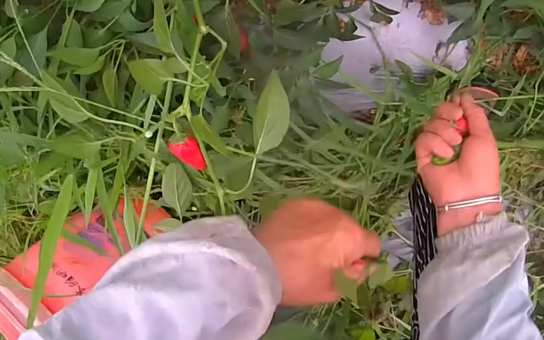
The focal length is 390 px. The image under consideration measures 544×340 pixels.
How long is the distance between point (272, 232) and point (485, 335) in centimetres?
19.0

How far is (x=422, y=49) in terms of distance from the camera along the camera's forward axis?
0.507 meters

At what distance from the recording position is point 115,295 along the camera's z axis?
0.235 m

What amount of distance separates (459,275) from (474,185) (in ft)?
0.273

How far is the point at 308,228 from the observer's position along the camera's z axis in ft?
0.897

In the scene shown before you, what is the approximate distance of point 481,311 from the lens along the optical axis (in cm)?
26.5

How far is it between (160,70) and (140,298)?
156mm

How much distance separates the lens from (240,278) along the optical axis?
0.809 ft

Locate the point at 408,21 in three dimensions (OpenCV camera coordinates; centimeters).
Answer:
(19.0, -20.4, 49.2)

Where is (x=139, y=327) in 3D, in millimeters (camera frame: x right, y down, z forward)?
(-84, 101, 227)

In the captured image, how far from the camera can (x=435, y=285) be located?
0.973ft

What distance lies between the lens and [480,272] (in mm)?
270

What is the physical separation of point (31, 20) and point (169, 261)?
224mm

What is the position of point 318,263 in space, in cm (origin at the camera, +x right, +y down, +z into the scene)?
(3.2, 6.4, 26.1)

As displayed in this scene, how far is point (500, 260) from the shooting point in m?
0.266

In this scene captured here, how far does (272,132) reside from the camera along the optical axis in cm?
32.8
